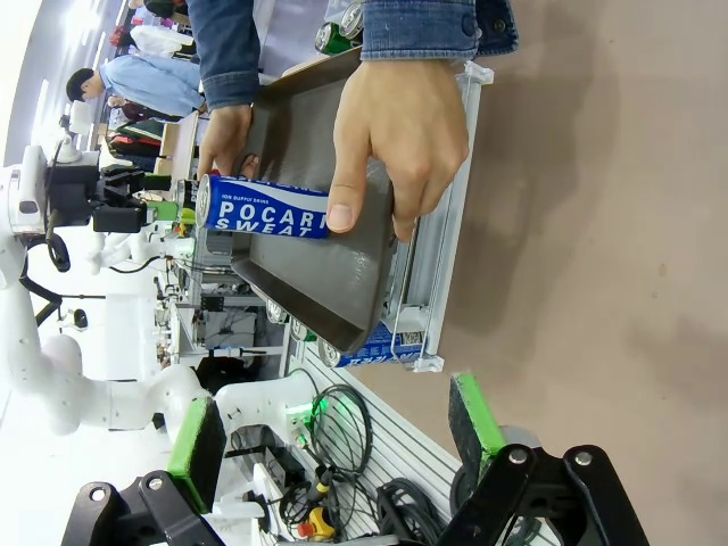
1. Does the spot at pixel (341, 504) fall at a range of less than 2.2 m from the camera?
Yes
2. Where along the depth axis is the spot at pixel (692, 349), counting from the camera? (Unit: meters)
0.266 m
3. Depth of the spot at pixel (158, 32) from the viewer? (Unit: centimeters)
310.5 cm
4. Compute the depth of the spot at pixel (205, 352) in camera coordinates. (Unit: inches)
123.2 in
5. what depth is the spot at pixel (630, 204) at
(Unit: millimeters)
317 mm
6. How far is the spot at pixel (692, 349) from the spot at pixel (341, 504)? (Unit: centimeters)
91.5 cm
